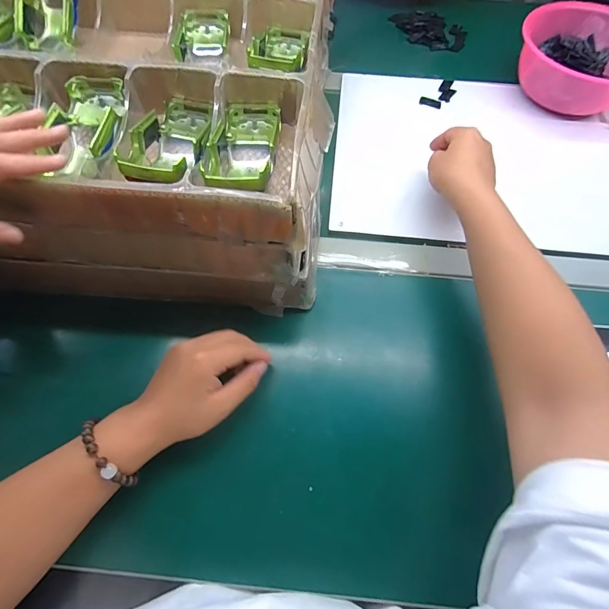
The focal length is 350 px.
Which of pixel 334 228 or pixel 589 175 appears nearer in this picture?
pixel 334 228

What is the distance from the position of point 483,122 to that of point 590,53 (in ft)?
0.67

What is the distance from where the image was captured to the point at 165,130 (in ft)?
1.07

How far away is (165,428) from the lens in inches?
10.89

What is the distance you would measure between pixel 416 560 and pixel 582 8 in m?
0.79

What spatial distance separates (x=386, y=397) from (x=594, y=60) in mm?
595

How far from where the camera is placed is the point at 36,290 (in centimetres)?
41.0

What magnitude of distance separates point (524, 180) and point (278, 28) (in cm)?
41.6

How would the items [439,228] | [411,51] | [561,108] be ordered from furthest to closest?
[411,51] > [561,108] > [439,228]

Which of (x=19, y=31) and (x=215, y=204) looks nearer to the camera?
(x=215, y=204)

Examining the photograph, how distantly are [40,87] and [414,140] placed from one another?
1.430 feet

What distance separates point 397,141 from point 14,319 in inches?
20.97

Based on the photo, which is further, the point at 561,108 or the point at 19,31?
the point at 561,108

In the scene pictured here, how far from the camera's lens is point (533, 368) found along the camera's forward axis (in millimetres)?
261

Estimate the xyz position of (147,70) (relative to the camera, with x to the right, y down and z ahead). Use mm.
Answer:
(-142, -213, 319)

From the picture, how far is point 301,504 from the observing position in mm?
414

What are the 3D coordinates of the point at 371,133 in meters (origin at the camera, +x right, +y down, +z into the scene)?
(0.096, -0.246, 0.506)

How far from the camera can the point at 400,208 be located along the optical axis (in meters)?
0.45

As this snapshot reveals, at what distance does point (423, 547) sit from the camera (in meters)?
0.37

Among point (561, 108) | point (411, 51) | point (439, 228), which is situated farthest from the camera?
point (411, 51)

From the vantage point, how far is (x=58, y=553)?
0.27 meters

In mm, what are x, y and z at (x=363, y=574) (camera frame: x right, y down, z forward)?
(63, 291, 380)

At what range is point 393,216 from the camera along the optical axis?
440mm
